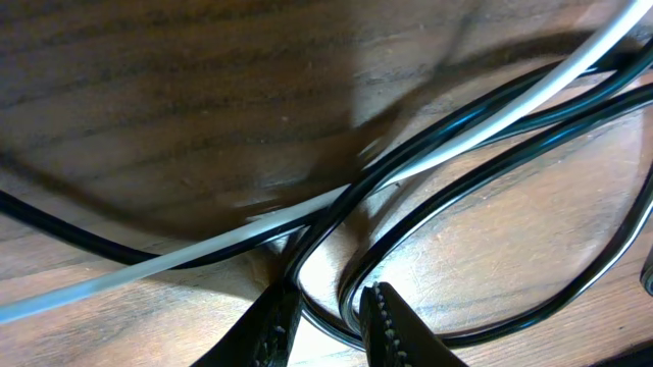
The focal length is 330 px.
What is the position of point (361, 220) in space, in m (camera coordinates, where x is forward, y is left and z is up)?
(0.086, -0.008, -0.010)

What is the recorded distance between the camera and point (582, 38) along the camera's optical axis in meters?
0.070

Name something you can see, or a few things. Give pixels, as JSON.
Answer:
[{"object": "glossy black cable", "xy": [320, 227]}]

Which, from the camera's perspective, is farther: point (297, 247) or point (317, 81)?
point (297, 247)

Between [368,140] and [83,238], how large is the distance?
0.063m

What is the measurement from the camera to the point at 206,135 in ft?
0.205

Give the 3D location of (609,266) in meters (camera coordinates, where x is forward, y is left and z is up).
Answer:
(0.134, -0.115, -0.034)

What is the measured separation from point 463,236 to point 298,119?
0.066m

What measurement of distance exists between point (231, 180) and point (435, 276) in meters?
0.077

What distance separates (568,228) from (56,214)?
14.6 centimetres

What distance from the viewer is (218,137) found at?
0.063m

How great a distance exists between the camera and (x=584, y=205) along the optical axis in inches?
4.25

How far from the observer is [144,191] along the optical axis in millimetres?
66

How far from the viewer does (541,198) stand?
0.100 meters

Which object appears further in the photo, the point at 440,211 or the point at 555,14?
the point at 440,211

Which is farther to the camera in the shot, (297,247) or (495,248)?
(495,248)

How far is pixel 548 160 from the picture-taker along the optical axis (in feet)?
0.297

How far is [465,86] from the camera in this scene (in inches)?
2.73
